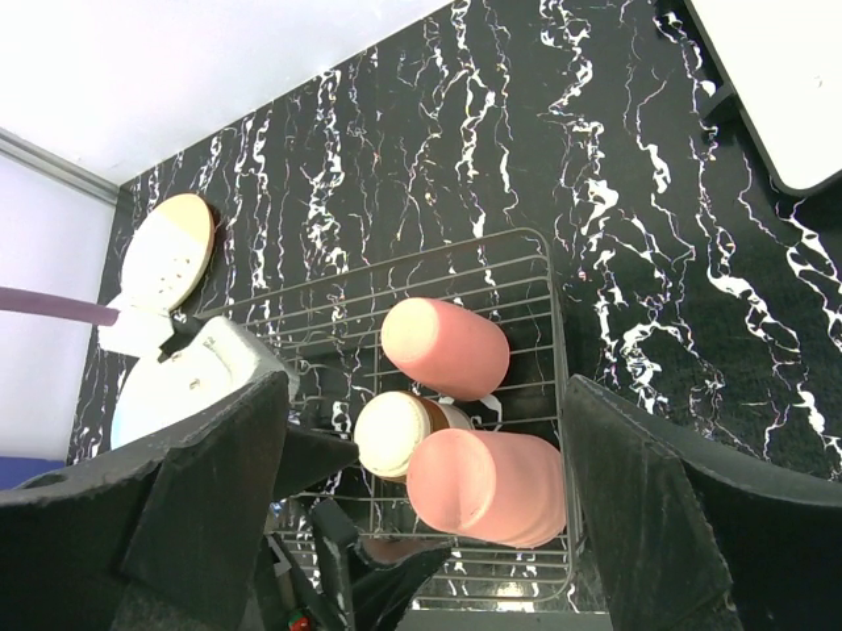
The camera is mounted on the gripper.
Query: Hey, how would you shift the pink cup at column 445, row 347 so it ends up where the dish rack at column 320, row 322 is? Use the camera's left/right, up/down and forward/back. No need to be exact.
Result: 139 mm to the left, 17 mm up and 233 mm forward
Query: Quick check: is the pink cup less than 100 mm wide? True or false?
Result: true
